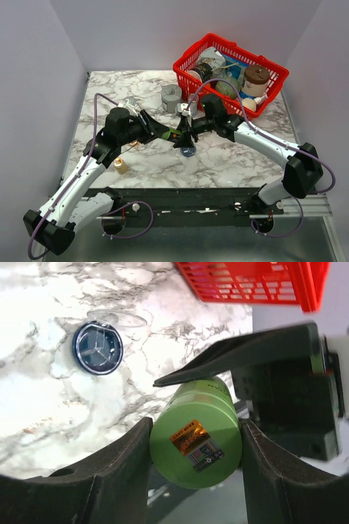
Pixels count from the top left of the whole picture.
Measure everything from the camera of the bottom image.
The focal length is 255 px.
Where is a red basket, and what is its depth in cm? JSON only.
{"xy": [253, 263], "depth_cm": 39.2}
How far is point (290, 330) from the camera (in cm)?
16.4
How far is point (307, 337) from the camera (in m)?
0.158
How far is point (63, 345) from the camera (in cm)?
32.0
